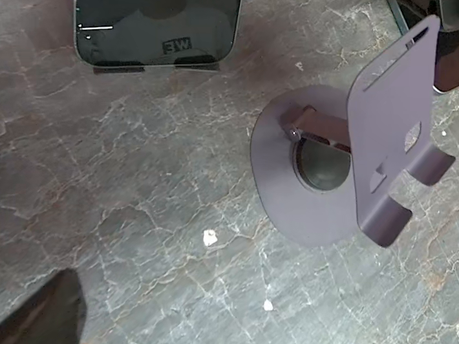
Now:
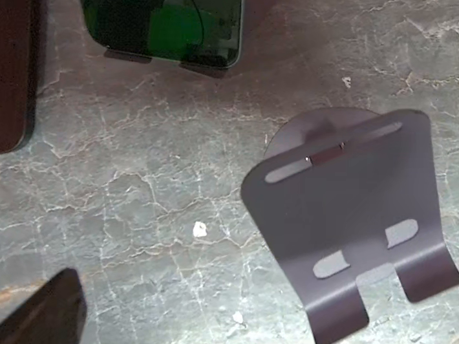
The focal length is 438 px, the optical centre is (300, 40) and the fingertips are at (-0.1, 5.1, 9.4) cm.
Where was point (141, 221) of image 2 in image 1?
[146, 253]
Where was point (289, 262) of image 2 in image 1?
[359, 179]
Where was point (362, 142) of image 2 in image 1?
[413, 42]
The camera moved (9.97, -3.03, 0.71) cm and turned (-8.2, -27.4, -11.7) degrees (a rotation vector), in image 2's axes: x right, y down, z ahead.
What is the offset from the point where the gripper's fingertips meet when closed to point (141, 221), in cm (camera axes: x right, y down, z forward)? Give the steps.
Same point in image 1: (146, 253)
Lens distortion: small
With the camera's turn undone = (146, 253) rotated by (8.2, 27.4, 11.7) degrees = (334, 158)
Parallax in x = 334 - 141 = 193 px
Pixels from centre = 334 - 300 = 34 px
Depth = (focal length * move right - pixels from centre * move ahead) / parallax = (438 * 9.97 - 34 * 0.71) / 193 = (4366.86 - 24.14) / 193 = 4342.72 / 193 = 22.5 cm
Right of the camera: about -8.2 cm
Down from the camera: about 8.7 cm
Offset = (right, down, depth) - fingertips = (-8.2, 8.7, 22.5) - (-0.1, 5.1, 9.4) = (-8.1, 3.6, 13.1) cm
Would the fingertips close on that exact spot? no
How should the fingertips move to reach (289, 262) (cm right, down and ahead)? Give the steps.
Same point in image 1: (359, 179)
Lens distortion: small
With the camera's turn undone = (359, 179) rotated by (8.2, 27.4, 11.7) degrees = (567, 165)
Parallax in x = 567 - 289 = 278 px
Pixels from centre = 567 - 300 = 267 px
Depth = (focal length * move right - pixels from centre * move ahead) / parallax = (438 * 9.97 - 267 * 0.71) / 278 = (4366.86 - 189.57) / 278 = 4177.29 / 278 = 15.0 cm
Right of the camera: about -0.4 cm
Down from the camera: about 7.1 cm
Offset = (right, down, depth) - fingertips = (-0.4, 7.1, 15.0) - (-0.1, 5.1, 9.4) = (-0.3, 2.0, 5.6) cm
Would the fingertips close on that exact spot? no
